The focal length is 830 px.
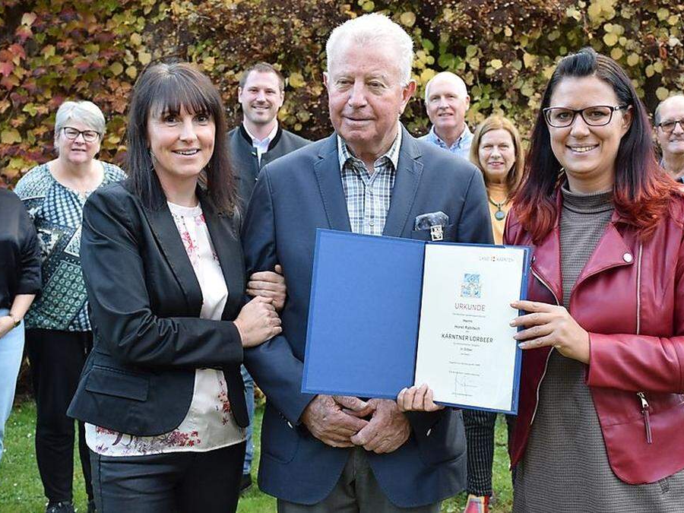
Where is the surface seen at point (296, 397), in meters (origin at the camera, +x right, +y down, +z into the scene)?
(-0.13, 0.42, 2.47)

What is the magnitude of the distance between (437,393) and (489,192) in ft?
10.8

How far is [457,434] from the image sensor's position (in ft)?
8.49

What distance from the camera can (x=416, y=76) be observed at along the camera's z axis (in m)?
7.47

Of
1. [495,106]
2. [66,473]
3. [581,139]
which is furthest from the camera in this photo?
[495,106]

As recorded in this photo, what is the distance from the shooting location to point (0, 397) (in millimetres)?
4576

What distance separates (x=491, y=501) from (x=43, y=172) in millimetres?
3273

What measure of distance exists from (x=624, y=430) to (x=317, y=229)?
100 centimetres

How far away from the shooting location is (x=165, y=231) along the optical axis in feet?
8.64

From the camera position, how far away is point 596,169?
7.69ft

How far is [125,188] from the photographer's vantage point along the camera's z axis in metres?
2.66

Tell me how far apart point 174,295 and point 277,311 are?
321 mm

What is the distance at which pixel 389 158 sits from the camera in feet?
8.56

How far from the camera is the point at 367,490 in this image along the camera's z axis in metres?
2.53

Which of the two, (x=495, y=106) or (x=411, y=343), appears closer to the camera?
(x=411, y=343)

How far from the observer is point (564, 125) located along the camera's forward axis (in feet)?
7.71

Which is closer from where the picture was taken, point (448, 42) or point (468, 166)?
point (468, 166)

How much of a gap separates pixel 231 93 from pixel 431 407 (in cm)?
569

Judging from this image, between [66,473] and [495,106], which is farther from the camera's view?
[495,106]

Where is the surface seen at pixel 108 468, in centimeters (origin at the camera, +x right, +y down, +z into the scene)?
(-72, 65, 259)

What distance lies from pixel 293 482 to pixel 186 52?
19.9 feet

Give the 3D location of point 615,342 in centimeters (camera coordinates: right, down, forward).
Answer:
(71, 22, 214)

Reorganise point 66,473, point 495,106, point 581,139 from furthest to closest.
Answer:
point 495,106
point 66,473
point 581,139
